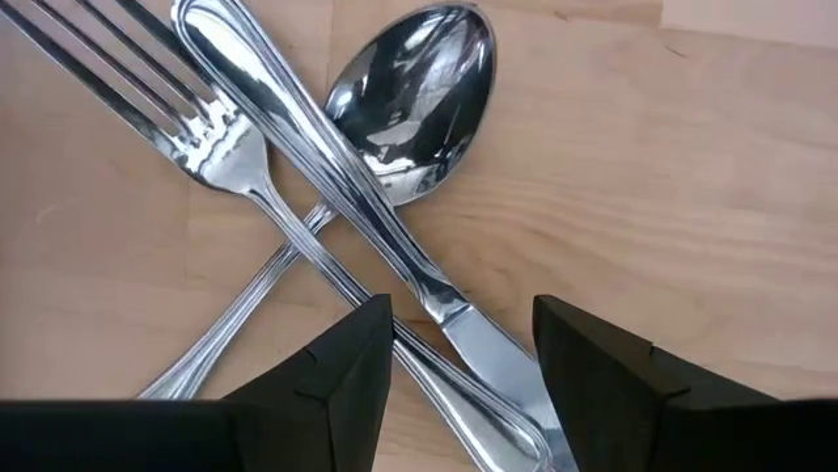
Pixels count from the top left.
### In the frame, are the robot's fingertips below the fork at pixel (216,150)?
Yes.

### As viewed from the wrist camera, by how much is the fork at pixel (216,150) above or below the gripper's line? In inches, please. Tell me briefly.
Roughly 1.6 inches up.

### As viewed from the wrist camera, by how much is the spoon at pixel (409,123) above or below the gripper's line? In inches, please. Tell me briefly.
Roughly 1.8 inches up.

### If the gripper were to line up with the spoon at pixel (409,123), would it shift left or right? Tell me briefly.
Left!

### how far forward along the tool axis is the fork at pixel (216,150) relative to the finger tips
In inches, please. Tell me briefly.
0.7 inches forward.

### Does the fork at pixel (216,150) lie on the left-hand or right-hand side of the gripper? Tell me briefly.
Hmm, left.

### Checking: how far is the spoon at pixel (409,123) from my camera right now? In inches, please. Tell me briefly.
Depth: 4.3 inches.

